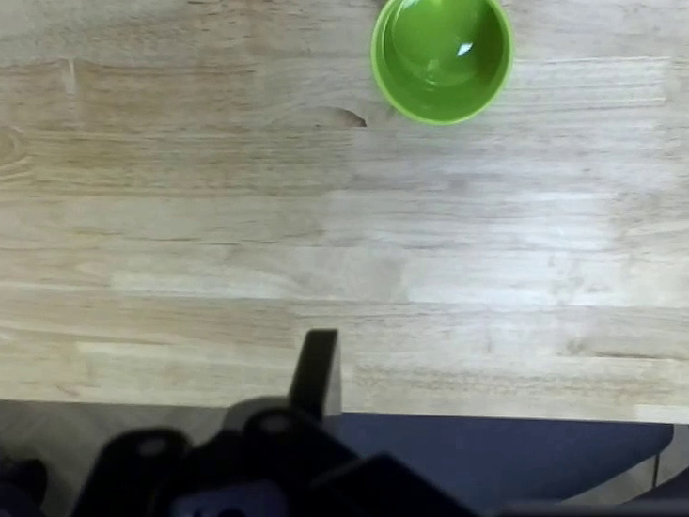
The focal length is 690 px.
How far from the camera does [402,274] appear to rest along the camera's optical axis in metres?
0.58

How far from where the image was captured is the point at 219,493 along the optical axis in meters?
0.11

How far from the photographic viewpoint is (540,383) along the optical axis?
61.3 centimetres

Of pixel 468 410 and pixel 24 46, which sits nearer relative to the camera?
pixel 24 46

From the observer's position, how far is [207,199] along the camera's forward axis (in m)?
0.58

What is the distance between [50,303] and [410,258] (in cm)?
33.3

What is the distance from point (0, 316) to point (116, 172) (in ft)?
0.66

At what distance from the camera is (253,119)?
54.4cm

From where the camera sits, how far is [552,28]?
18.91 inches

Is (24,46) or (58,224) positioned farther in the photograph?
(58,224)

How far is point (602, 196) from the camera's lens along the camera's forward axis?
1.730ft

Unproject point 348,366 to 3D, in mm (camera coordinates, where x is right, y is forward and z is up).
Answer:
(4, 635, -99)

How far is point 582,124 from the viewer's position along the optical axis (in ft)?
1.66

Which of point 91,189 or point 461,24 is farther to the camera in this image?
point 91,189

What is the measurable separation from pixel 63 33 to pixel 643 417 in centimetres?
58.3

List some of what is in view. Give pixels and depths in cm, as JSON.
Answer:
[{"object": "cup", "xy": [441, 49], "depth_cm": 49.0}]

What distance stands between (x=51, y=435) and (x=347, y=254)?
141.6 cm

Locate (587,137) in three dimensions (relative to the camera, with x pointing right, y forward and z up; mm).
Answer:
(183, 509, 91)
